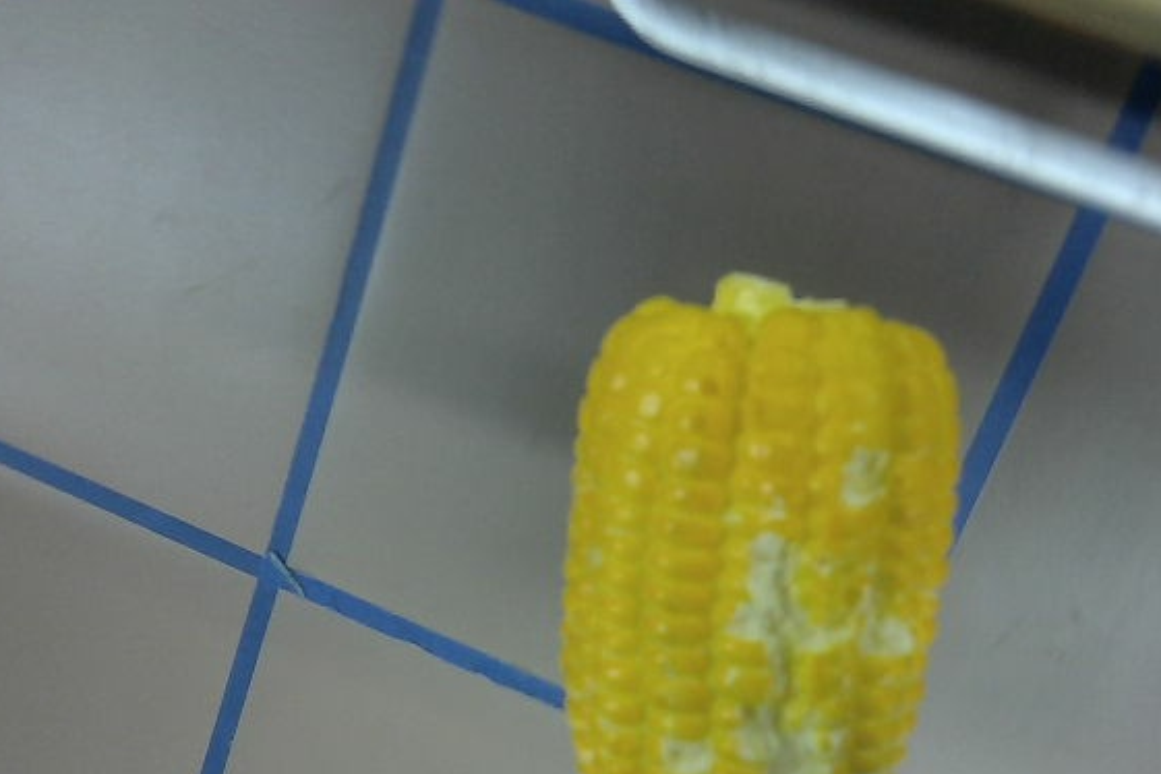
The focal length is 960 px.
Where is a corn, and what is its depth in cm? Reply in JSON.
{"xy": [766, 448], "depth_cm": 11.2}
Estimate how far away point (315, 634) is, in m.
0.397
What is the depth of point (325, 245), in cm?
36.5
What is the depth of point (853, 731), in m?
0.122
